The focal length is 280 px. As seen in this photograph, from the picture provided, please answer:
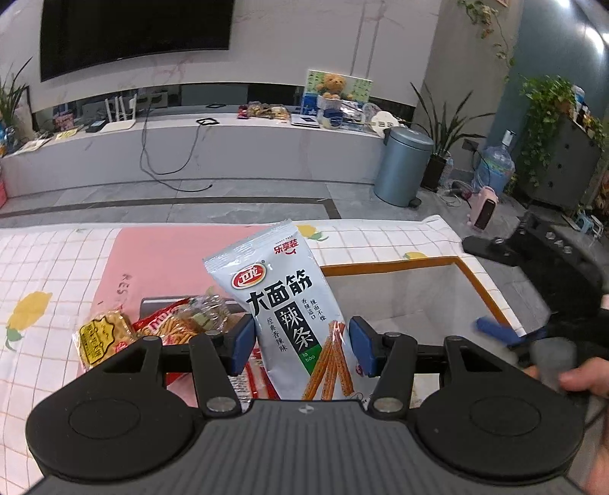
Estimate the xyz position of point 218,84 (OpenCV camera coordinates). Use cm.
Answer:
(-51.3, -99.3, 138.7)

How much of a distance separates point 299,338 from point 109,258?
1.413ft

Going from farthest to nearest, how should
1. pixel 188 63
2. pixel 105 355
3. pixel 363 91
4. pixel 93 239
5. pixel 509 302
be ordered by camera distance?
pixel 363 91 → pixel 188 63 → pixel 509 302 → pixel 93 239 → pixel 105 355

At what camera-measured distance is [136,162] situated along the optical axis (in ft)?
4.250

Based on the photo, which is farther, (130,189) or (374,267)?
(130,189)

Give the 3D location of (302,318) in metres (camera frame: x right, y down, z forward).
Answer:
(-0.002, 0.031, 0.135)

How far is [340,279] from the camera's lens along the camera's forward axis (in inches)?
11.85

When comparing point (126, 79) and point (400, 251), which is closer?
point (400, 251)

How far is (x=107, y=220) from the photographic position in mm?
1114

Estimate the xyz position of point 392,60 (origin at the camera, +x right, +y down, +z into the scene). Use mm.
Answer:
(535, -1211, 1405)

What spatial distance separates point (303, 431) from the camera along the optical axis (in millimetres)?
52

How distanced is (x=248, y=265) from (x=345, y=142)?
1.481 meters

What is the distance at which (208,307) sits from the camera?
0.314 m

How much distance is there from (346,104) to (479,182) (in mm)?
1320

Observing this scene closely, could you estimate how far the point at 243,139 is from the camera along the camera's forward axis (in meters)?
1.362

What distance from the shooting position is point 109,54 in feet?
3.236

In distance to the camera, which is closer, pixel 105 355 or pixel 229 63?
pixel 105 355

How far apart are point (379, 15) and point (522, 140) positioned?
1.694 m

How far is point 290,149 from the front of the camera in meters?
1.444

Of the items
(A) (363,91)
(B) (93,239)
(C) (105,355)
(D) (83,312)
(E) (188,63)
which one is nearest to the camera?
(C) (105,355)

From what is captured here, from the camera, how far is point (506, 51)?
4.325ft

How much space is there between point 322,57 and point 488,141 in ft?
5.045

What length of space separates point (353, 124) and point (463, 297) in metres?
1.438
